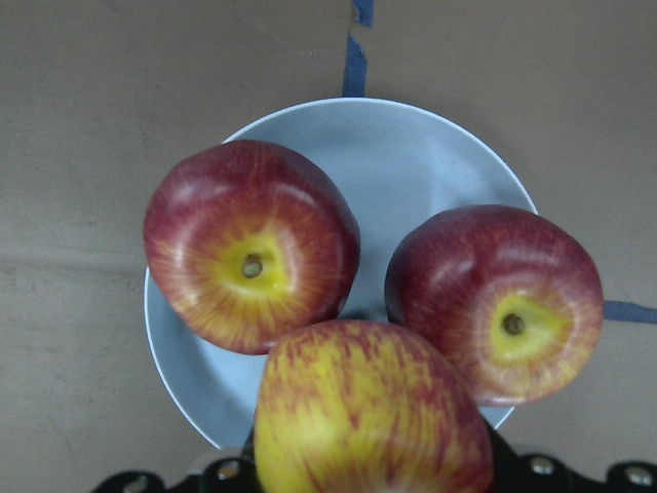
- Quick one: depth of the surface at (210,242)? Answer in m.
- About 0.153 m from the camera.
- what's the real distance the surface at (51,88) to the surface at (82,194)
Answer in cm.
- Somewhere around 4.7 cm.
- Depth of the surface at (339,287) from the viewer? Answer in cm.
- About 16.3 cm from the camera.
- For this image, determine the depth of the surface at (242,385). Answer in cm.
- That's 23.1 cm.
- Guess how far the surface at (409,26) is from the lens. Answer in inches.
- About 8.1 in from the camera.
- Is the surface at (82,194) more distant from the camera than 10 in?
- nope
